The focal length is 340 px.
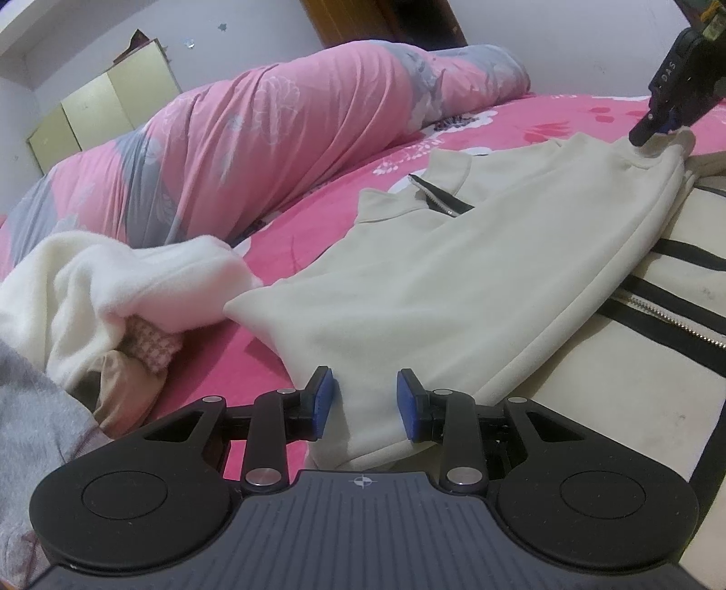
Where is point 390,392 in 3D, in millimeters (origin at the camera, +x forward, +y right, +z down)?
(146, 11, 43)

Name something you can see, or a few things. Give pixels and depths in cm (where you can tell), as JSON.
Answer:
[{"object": "rolled pink quilt", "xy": [282, 145], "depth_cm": 55.8}, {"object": "striped cream garment", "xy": [658, 318]}]

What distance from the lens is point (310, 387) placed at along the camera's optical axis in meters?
0.118

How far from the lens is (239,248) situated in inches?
22.33

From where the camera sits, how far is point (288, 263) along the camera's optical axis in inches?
16.77

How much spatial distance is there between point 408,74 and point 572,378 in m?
0.757

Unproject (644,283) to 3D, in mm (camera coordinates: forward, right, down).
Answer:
(143, 159, -7)

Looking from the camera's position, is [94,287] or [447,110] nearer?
[94,287]

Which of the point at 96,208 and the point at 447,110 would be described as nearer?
the point at 96,208

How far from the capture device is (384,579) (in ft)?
0.119

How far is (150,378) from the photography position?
27.9 cm

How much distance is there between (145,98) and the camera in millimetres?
1493

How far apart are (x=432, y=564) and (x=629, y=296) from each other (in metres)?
0.176

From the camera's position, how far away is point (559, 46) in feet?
3.532

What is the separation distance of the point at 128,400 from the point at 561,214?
0.387m

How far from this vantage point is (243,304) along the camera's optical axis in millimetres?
223

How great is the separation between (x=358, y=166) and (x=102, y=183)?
50.3 centimetres

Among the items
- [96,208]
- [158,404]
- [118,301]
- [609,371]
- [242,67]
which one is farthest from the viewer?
[242,67]
